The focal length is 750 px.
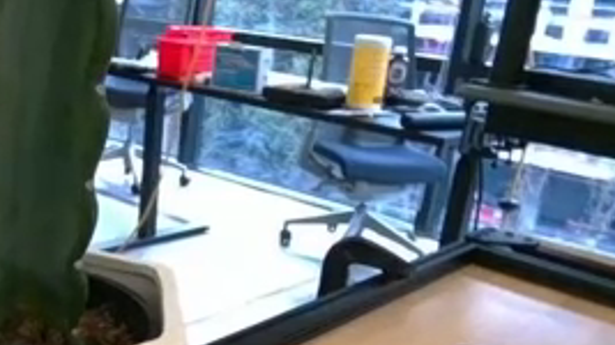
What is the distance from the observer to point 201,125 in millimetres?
4003

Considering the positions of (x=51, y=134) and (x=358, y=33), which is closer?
(x=51, y=134)

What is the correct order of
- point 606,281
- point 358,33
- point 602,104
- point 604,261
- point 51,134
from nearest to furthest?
point 51,134
point 606,281
point 604,261
point 602,104
point 358,33

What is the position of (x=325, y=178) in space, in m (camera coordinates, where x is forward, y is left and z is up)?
(2.860, -0.057, -0.026)

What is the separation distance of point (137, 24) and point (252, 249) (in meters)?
1.474

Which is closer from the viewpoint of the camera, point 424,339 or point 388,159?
point 424,339

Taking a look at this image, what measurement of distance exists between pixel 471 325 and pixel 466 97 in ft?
1.846

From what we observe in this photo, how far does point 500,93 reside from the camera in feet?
3.647

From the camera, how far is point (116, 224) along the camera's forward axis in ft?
10.353

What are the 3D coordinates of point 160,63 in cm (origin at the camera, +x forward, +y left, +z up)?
(235.9, 47.0, 34.5)

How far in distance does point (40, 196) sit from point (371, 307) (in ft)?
1.512

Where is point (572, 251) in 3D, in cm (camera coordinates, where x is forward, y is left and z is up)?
(86.7, -28.3, -8.9)

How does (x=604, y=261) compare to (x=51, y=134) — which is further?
(x=604, y=261)

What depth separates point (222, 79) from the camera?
2.311 m

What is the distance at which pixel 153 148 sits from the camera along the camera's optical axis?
2.971m

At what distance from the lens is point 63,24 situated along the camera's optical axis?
20.8cm

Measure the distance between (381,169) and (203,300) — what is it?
771mm

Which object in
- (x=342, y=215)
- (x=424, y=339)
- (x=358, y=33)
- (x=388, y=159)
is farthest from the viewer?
(x=342, y=215)

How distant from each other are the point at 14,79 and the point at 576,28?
11.483 feet

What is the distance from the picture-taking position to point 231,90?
2210 mm

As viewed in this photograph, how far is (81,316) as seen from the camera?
0.805 ft

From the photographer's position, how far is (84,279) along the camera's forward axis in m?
0.239

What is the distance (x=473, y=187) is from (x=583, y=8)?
1863mm
